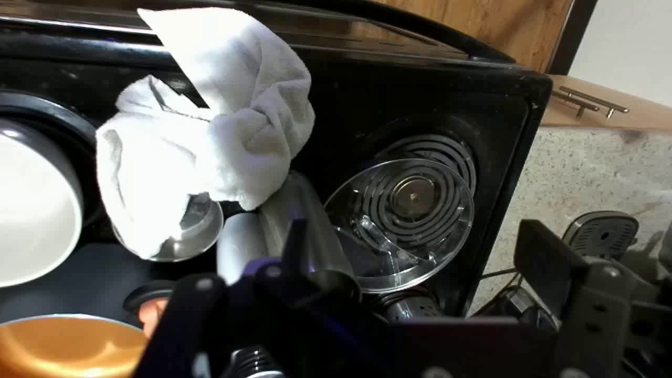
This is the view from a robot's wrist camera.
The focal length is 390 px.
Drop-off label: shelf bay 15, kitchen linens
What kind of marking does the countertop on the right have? Small speckles
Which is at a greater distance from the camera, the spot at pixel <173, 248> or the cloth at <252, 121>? The spot at pixel <173, 248>
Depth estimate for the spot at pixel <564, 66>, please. About 1.664 m
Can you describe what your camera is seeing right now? A bunched-up white cloth, a clear glass lid or bowl and some cookware are on a black stove, next to a speckled countertop, with dark gripper parts in the foreground.
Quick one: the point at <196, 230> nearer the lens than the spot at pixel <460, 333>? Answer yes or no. No
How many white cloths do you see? Just one
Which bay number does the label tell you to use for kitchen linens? The label says kitchen linens go in bay 15.
